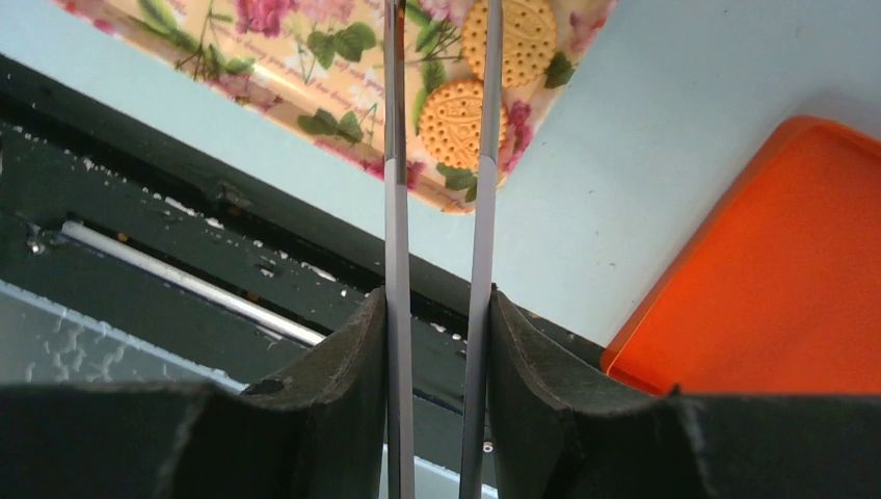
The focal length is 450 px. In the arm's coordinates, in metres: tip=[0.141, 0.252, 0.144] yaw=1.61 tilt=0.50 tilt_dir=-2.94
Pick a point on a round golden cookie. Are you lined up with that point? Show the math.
Round golden cookie: pixel (451, 114)
Spot straight below the gripper: (459, 195)
Offset right in the image ~ -0.005 m
Offset up in the image ~ 0.047 m
Image right, in the arm's axes = (cos(yaw), sin(yaw)) = (cos(1.61), sin(1.61)) = (-0.039, 0.999)
Image up, in the arm's axes = (-sin(yaw), cos(yaw)) = (-0.999, -0.039)
Move = offset right * image right + offset up * image up = -0.005 * (-0.039, 0.999) + 0.047 * (-0.999, -0.039) = (-0.047, -0.007) m
New position = tip + move = (0.141, 0.252) + (-0.047, -0.007) = (0.094, 0.245) m
Length of the move = sqrt((-0.047)**2 + (-0.007)**2) = 0.048 m
Lined up (within 0.02 m)? 0.048 >= 0.02, so no
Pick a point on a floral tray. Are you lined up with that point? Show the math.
Floral tray: pixel (286, 54)
Spot straight below the gripper: (459, 195)
Offset right in the image ~ -0.096 m
Offset up in the image ~ 0.077 m
Image right, in the arm's axes = (cos(yaw), sin(yaw)) = (cos(1.61), sin(1.61)) = (-0.039, 0.999)
Image up, in the arm's axes = (-sin(yaw), cos(yaw)) = (-0.999, -0.039)
Move = offset right * image right + offset up * image up = -0.096 * (-0.039, 0.999) + 0.077 * (-0.999, -0.039) = (-0.073, -0.099) m
New position = tip + move = (0.141, 0.252) + (-0.073, -0.099) = (0.068, 0.153) m
Length of the move = sqrt((-0.073)**2 + (-0.099)**2) = 0.123 m
Lined up (within 0.02 m)? 0.123 >= 0.02, so no
